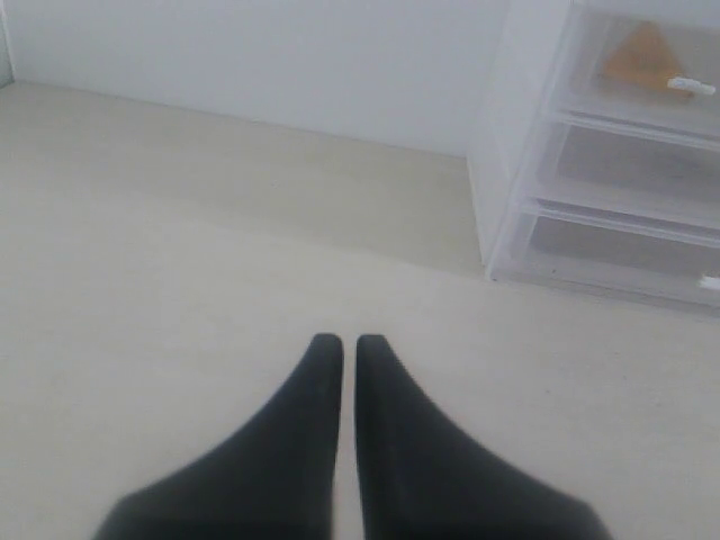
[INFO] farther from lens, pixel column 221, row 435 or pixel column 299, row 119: Pixel column 299, row 119.
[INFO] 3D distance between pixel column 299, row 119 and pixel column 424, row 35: 0.184 metres.
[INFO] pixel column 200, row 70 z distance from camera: 0.682 metres.
